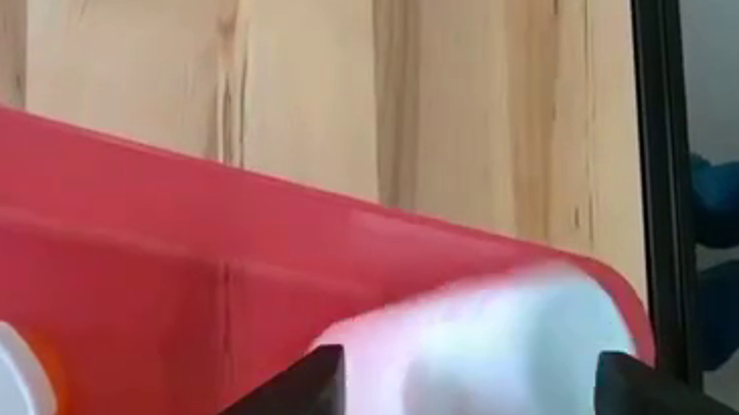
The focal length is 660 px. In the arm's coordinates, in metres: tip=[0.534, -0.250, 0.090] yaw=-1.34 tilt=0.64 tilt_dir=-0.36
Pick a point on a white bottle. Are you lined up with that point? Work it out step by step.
White bottle: at (476, 383)
Spot straight below the gripper: (466, 386)
Offset right in the picture ≈ 0.002 m
Offset up in the picture ≈ 0.001 m
Picture right, in the arm's axes = (cos(yaw), sin(yaw)) = (cos(-1.34), sin(-1.34)) = (0.229, -0.973)
Picture up, in the arm's axes = (-sin(yaw), cos(yaw)) = (0.973, 0.229)
Move = offset right × picture right + offset up × picture up = 0.002 × (0.229, -0.973) + 0.001 × (0.973, 0.229) = (0.001, -0.002) m
Target = tip + move = (0.534, -0.250) + (0.001, -0.002) = (0.535, -0.252) m
Length of the move = √(0.001² + (-0.002)²) = 0.002 m
Lined up (within 0.02 m)? 0.002 < 0.02, so yes
